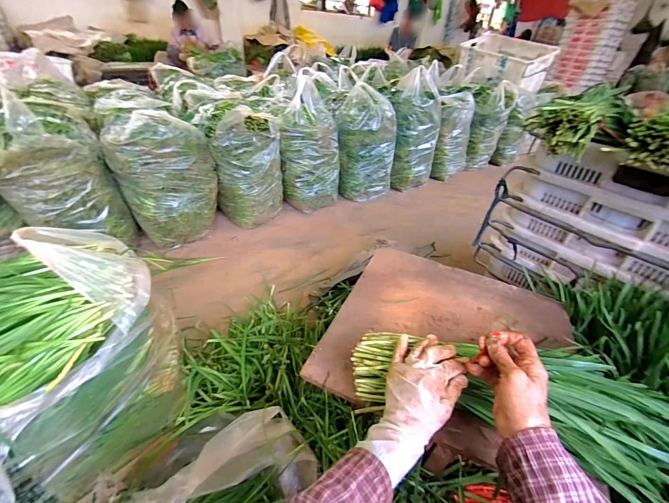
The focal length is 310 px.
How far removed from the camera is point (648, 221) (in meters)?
0.628

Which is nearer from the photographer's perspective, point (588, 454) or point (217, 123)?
point (588, 454)

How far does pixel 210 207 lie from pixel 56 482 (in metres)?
1.007

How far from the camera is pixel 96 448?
1.706 feet

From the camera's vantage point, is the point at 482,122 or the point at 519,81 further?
the point at 519,81

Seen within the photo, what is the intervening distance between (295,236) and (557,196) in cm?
105.3

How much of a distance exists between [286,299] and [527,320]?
758mm

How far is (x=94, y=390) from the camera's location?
45.3 cm

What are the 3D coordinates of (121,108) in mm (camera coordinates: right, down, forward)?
(-892, -597, 1281)

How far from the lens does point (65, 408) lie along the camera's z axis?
425mm

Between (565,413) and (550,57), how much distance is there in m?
2.663

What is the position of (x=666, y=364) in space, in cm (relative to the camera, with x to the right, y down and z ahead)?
(54.5, 18.5, 50.2)

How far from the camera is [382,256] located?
76.5 centimetres

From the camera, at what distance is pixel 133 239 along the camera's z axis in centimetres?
122.6

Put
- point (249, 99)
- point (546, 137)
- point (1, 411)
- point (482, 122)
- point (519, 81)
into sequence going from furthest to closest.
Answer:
point (519, 81) > point (482, 122) > point (249, 99) > point (546, 137) > point (1, 411)

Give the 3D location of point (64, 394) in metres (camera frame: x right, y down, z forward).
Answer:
(-0.363, 0.192, 0.412)

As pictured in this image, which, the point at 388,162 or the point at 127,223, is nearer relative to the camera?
the point at 127,223

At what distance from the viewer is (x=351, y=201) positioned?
172.5cm

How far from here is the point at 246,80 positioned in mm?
1876

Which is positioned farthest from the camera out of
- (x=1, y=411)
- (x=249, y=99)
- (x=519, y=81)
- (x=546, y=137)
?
(x=519, y=81)

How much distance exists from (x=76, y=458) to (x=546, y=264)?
3.425ft

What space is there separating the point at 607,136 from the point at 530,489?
68.6cm

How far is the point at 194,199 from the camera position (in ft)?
4.139
